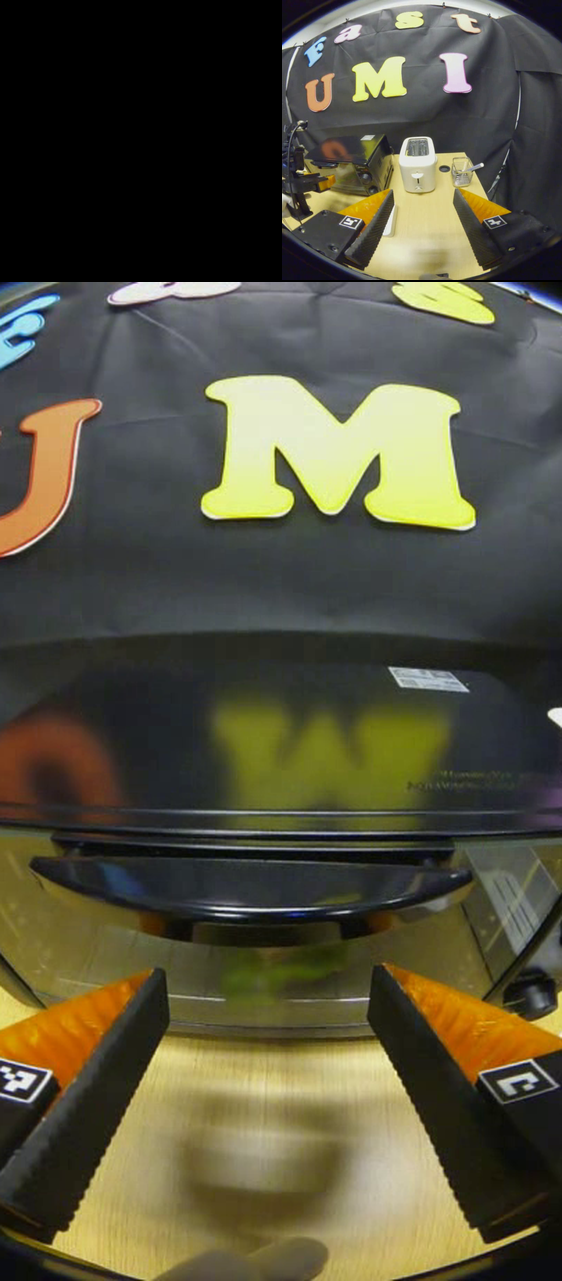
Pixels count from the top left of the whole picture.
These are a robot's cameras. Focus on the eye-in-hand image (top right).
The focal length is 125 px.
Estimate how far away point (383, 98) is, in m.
0.675
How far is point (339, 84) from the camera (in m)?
0.621
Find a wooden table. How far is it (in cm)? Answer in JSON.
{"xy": [426, 225], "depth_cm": 29.1}
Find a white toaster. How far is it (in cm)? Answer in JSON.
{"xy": [418, 165], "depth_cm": 36.6}
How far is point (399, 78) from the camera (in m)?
0.625
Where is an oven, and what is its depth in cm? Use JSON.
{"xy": [352, 163], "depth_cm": 31.8}
